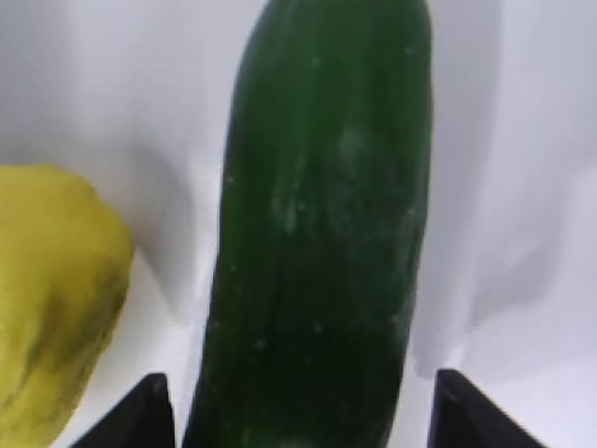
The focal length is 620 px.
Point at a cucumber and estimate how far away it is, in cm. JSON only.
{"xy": [319, 321], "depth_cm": 9.9}
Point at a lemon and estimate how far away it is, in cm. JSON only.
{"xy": [0, 313], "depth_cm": 10.5}
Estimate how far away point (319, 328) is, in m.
0.099
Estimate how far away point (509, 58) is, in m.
0.119
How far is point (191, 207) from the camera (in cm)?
14.2
